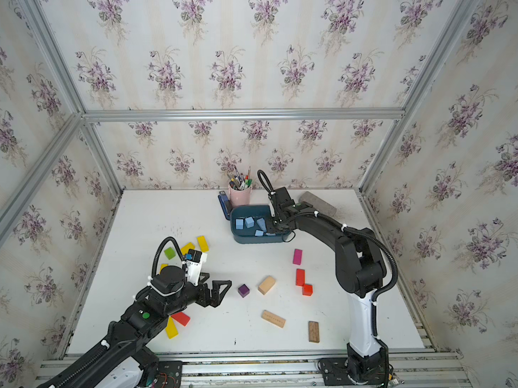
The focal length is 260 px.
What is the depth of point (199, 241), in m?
1.035
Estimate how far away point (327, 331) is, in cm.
83.1
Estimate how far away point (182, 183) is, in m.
1.229
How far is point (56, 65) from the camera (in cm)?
80.4
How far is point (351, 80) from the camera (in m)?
0.910
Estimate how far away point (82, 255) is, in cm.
97.9
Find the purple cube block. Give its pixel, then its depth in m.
(243, 290), 0.890 m
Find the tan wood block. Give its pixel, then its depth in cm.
(269, 281), 91.9 cm
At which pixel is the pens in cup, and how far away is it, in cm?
(239, 183), 112.5 cm
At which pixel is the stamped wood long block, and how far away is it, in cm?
(267, 316), 84.4 cm
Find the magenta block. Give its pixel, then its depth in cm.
(297, 254), 99.4 cm
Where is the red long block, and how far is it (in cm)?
(300, 273), 95.3 cm
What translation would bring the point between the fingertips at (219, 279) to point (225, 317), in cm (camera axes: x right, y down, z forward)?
1.3, 14.7, 8.9
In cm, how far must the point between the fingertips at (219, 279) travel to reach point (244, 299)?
17.4
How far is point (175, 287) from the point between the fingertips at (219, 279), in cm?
20.5
